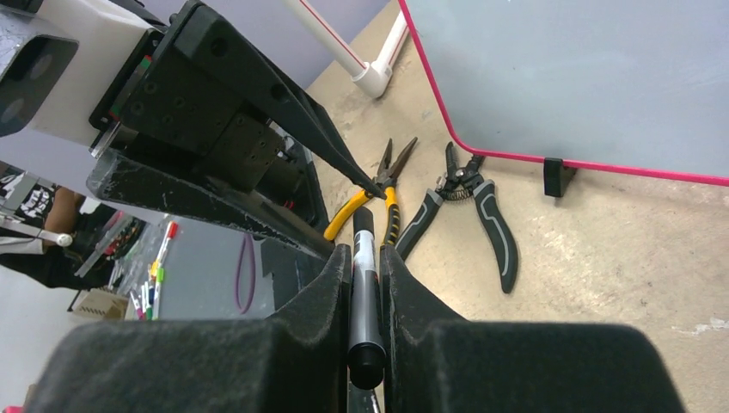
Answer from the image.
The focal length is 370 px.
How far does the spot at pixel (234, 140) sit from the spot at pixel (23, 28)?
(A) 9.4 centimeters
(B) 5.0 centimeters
(A)
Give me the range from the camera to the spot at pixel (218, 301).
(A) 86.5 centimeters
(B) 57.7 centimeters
(B)
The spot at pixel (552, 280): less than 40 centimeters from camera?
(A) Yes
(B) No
(A)
